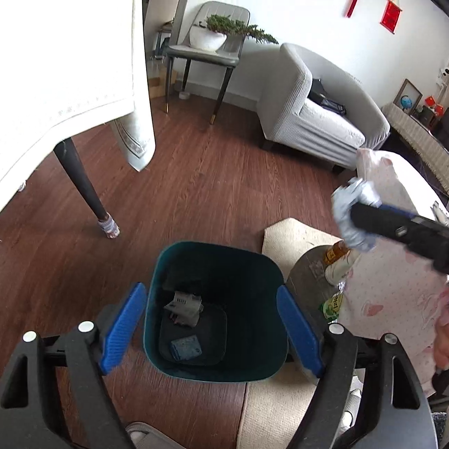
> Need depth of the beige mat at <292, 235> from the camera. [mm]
807 mm, roughly.
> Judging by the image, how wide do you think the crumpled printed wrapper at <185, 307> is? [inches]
Best guess: 3.3 in.
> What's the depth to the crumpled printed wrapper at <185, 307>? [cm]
I'd estimate 53.1 cm.
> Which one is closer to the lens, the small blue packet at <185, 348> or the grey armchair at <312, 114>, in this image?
The small blue packet is the nearer one.
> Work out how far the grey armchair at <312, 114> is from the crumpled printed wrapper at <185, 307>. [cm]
~103.3 cm
